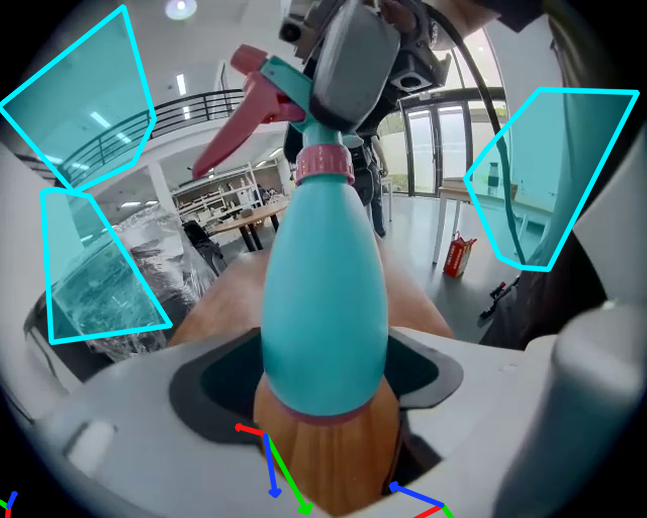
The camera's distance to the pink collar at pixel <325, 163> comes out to 2.9 inches.
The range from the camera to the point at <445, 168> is 112.4 inches.
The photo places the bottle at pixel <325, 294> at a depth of 2.8 inches.
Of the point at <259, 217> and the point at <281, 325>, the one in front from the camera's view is the point at <281, 325>.
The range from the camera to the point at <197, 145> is 87.4 inches.
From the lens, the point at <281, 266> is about 3.1 inches away.
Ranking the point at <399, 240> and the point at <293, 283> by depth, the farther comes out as the point at <399, 240>.
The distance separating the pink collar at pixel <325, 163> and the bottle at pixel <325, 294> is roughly 2.7 inches.
